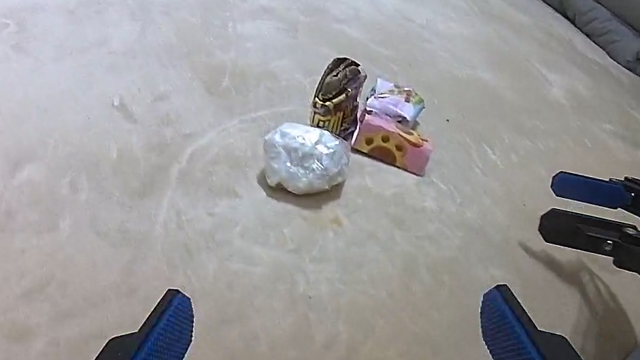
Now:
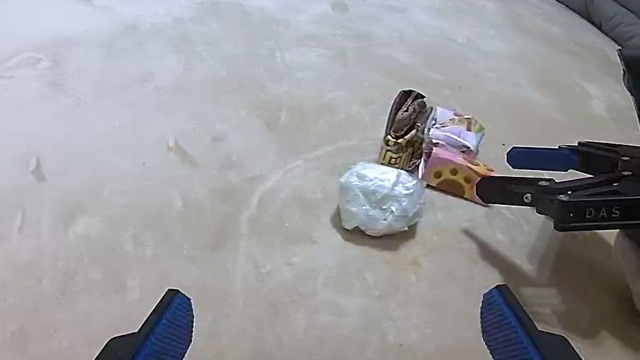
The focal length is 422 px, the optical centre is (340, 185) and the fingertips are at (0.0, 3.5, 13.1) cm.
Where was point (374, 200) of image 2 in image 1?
[295, 158]
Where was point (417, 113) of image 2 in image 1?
[349, 79]
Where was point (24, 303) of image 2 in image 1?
out of view
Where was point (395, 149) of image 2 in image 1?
[322, 111]
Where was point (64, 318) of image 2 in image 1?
[1, 253]
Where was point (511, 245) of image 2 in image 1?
[441, 213]
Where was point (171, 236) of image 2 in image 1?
[104, 183]
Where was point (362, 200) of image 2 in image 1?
[284, 157]
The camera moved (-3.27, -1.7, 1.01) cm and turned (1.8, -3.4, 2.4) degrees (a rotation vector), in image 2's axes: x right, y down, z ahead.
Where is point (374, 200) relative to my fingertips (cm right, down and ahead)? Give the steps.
Match in image 1: (295, 158)
Lens distortion: small
Corrected for the turn = (295, 158) rotated by (-1.8, 3.4, -2.4) degrees = (319, 173)
Shift in x = 319 − 374 = -55 px
Pixels from centre = 319 − 340 = -21 px
Depth = (focal length × move right − pixels from centre × move ahead) ÷ shift = (422 × (-3.27) − (-21) × 1.01) ÷ (-55) = (-1379.94 − (-21.21)) ÷ (-55) = -1358.73 ÷ (-55) = 24.7 cm
Right of the camera = (x − centre x) × depth ÷ focal length = (374 − 340) × 24.7 ÷ 422 = 2.0 cm
Down from the camera = (y − centre y) × depth ÷ focal length = (200 − 185) × 24.7 ÷ 422 = 0.9 cm
From the fingertips = (right, down, depth) − fingertips = (2.0, 0.9, 24.7) − (0.0, 3.5, 13.1) = (2.0, -2.6, 11.6) cm
Is that point where the fingertips would close? no
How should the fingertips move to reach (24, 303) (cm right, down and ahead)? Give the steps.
Match in image 1: out of view, so can't triangulate
Depth ≈ 16.6 cm
Right of the camera ≈ -16.3 cm
Down from the camera ≈ 6.1 cm
From the fingertips = (right, down, depth) − fingertips = (-16.3, 6.1, 16.6) − (0.0, 3.5, 13.1) = (-16.3, 2.6, 3.5) cm
Is that point where the fingertips would close? no
